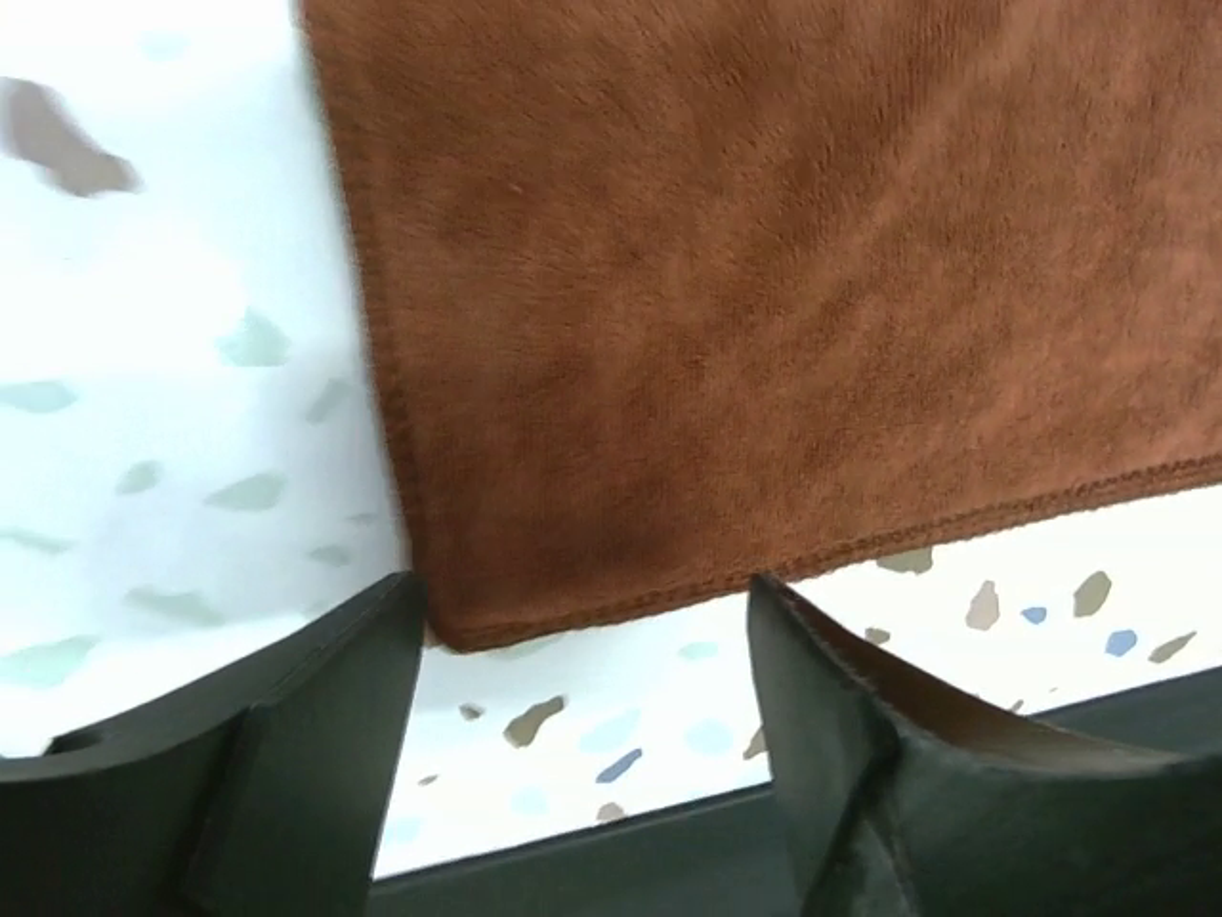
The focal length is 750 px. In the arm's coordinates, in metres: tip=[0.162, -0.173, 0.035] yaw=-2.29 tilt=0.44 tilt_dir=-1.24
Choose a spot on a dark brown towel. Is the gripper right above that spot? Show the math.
Dark brown towel: pixel (799, 287)
Going straight down, the gripper lands at: (565, 536)
Offset right in the image ≈ 0.048 m
Offset up in the image ≈ 0.054 m
Image right, in the arm's axes = (cos(yaw), sin(yaw)) = (cos(-2.29), sin(-2.29)) = (-0.659, -0.752)
Image up, in the arm's axes = (-sin(yaw), cos(yaw)) = (0.752, -0.659)
Move = offset right * image right + offset up * image up = 0.048 * (-0.659, -0.752) + 0.054 * (0.752, -0.659) = (0.009, -0.072) m
New position = tip + move = (0.162, -0.173) + (0.009, -0.072) = (0.171, -0.245) m
Distance to move = sqrt(0.009^2 + (-0.072)^2) = 0.073 m
Lined up (within 0.02 m)? 0.073 >= 0.02, so no
